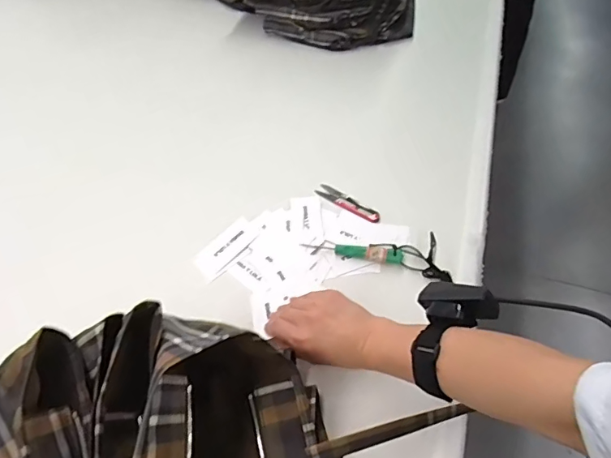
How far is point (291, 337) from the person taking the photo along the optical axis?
47.5 cm

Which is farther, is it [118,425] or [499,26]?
[499,26]

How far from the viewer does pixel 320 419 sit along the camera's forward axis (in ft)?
1.587

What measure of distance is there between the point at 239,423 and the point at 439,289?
218 mm

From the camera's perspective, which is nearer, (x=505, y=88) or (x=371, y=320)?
(x=371, y=320)

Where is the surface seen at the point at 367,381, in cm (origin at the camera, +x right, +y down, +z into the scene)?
(6.7, 16.2, 50.1)

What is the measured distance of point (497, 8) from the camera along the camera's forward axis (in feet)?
3.686

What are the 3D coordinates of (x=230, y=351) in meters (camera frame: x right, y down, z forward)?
(-0.067, 0.110, 0.427)

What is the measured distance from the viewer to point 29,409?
317 mm

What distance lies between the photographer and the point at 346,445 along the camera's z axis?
1.363 feet

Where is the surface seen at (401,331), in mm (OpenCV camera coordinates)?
(94, 100, 461)

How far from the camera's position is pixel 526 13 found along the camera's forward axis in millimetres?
2054

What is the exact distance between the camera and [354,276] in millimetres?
619

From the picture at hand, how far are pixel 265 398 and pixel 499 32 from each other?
0.983 meters

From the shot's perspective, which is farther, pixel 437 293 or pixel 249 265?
pixel 249 265

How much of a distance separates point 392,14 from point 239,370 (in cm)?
85.7

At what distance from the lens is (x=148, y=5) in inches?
45.32

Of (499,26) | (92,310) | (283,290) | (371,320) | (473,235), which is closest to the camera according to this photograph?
(371,320)

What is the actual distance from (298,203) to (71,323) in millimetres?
528

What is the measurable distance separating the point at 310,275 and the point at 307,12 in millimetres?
613

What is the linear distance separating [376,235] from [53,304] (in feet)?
2.110

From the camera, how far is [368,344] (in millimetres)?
462

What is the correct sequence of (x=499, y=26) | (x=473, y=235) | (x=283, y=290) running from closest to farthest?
(x=283, y=290) < (x=473, y=235) < (x=499, y=26)
